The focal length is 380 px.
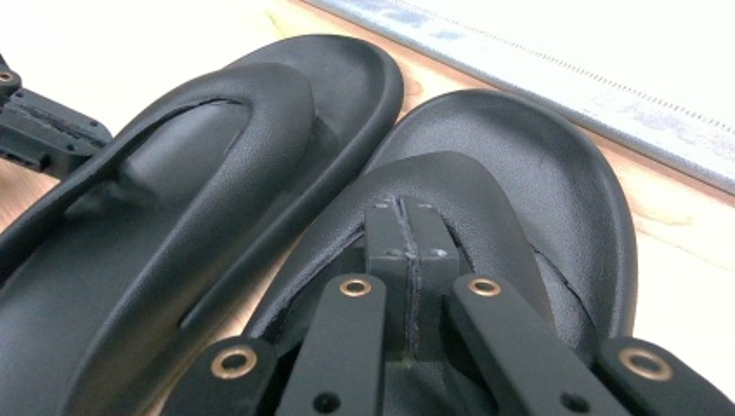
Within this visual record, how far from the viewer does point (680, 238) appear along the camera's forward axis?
0.15 metres

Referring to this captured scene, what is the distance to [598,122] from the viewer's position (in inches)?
6.71

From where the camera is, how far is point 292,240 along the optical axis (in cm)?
16.4

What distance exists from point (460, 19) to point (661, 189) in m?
0.14

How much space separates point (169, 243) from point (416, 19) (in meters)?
0.19

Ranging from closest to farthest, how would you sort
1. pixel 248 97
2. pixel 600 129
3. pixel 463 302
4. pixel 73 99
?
pixel 463 302 < pixel 248 97 < pixel 600 129 < pixel 73 99

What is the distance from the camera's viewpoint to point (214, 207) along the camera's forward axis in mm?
127

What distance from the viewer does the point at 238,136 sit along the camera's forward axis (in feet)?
0.44

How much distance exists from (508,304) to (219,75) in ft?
0.45

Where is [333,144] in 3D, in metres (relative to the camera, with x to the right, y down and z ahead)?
(-0.015, -0.029, 0.174)

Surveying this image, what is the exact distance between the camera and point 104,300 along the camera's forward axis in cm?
15.3

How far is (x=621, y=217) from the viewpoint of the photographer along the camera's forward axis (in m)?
0.13

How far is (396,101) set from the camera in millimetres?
186

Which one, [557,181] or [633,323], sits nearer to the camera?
[633,323]

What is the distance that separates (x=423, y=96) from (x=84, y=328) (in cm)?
18.8

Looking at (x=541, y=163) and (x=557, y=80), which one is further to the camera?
(x=557, y=80)

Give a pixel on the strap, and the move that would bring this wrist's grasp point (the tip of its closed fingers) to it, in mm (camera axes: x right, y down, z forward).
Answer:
(449, 186), offset (17, -13, 7)

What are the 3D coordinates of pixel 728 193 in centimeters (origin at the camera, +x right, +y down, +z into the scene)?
(14.7, -0.6, 15.2)
